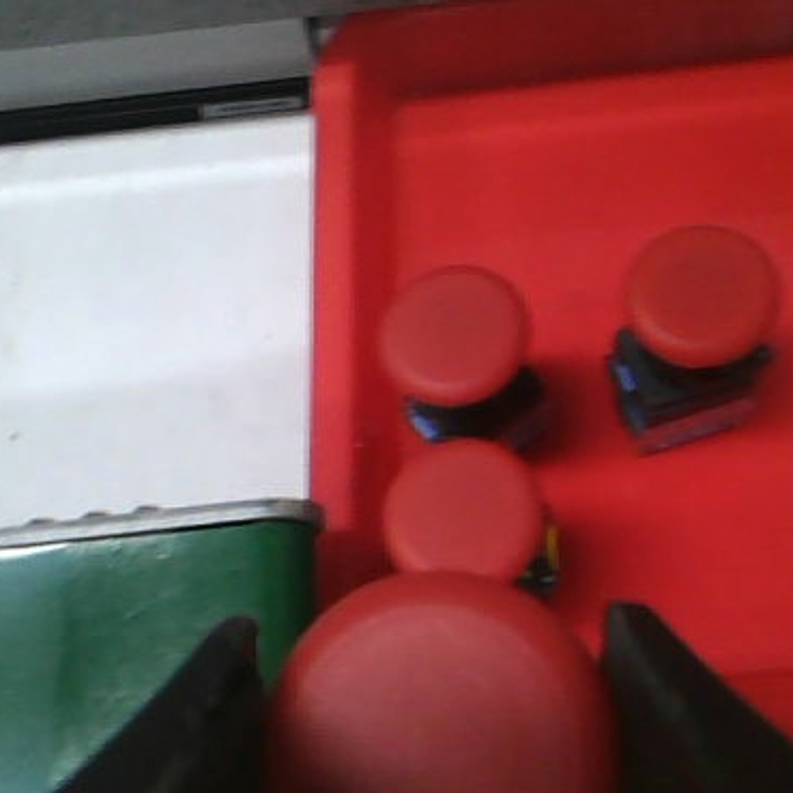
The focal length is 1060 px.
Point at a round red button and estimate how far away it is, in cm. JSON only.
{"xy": [454, 334], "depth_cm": 26.4}
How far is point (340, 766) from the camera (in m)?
0.105
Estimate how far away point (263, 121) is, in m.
0.394
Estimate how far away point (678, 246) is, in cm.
26.8
